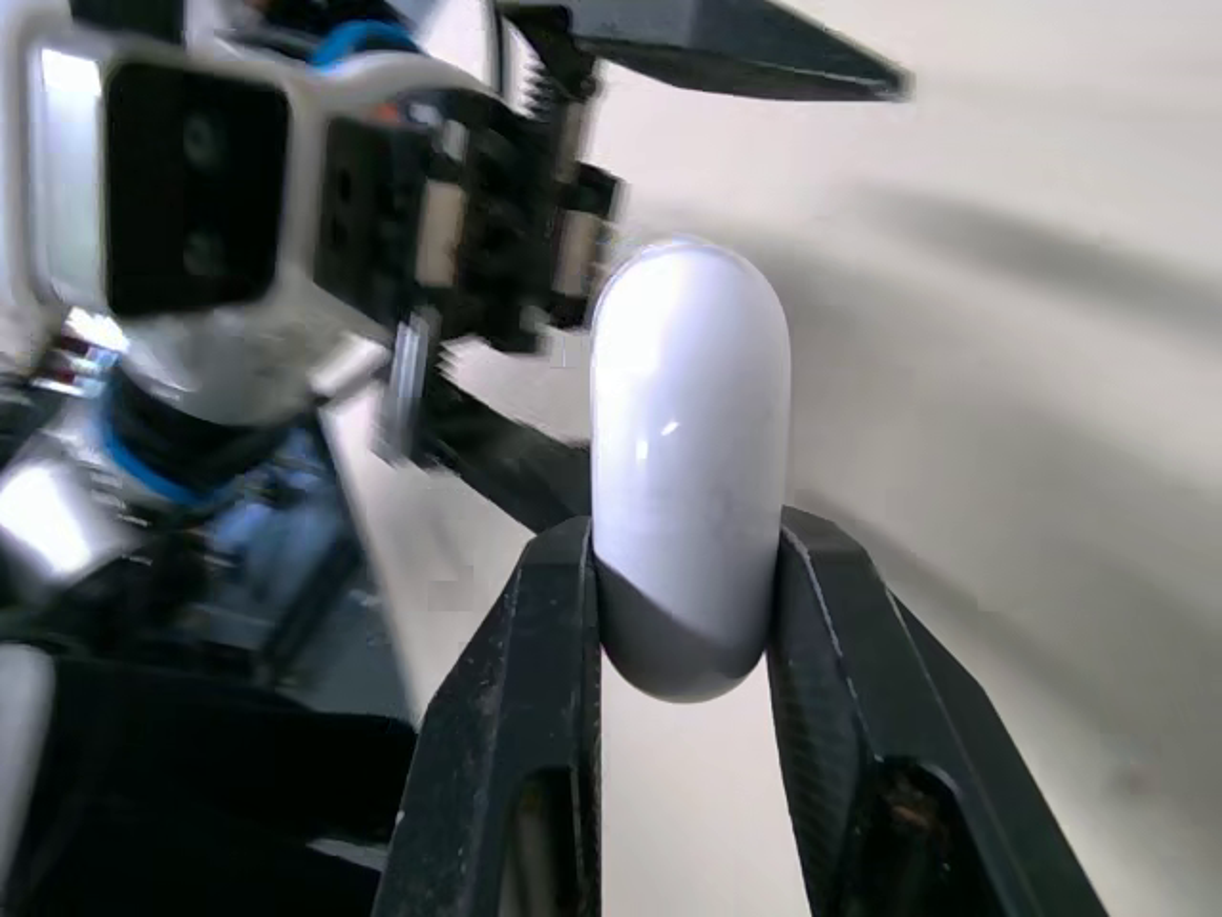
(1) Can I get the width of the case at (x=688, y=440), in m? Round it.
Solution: 0.02 m
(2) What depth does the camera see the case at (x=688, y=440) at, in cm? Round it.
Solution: 8 cm
